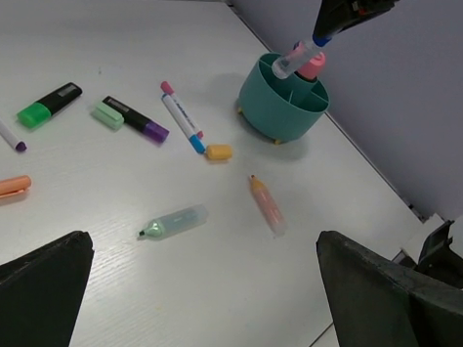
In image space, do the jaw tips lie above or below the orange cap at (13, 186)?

below

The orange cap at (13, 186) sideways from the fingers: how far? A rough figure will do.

left 21 centimetres

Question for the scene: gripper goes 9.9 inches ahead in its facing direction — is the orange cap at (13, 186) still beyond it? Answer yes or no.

no

